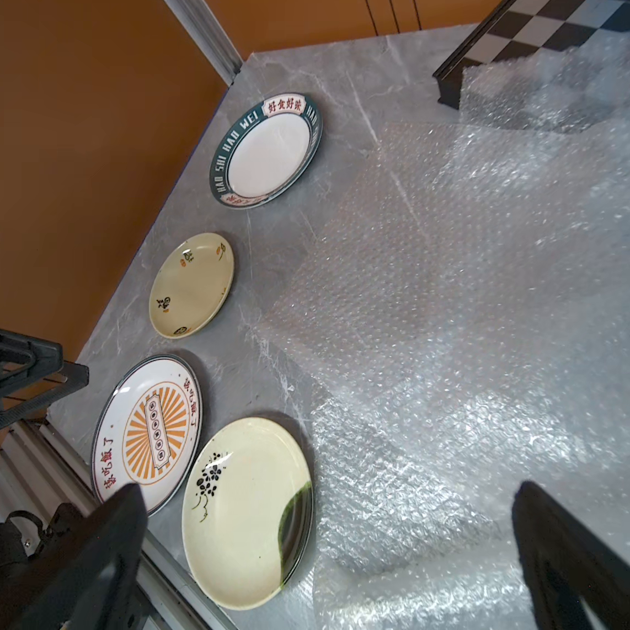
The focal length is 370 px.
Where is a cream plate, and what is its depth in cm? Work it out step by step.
Location: (192, 284)
Endpoints: (163, 336), (220, 235)
Apparent size = √((220 − 163)² + (336 − 235)²) = 116 px
Real size ≈ 15.4 cm
Distance = focal length × real size ÷ apparent size = 370 × 15.4 ÷ 116 = 49.1 cm
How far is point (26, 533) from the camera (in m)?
0.478
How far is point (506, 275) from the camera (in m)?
0.351
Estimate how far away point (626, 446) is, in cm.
26.4
